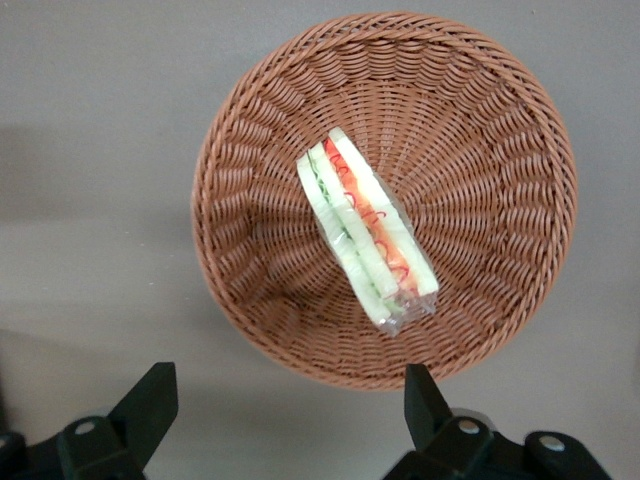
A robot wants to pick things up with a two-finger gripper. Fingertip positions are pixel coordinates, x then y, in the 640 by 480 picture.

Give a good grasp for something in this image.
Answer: [[316, 256], [408, 186]]

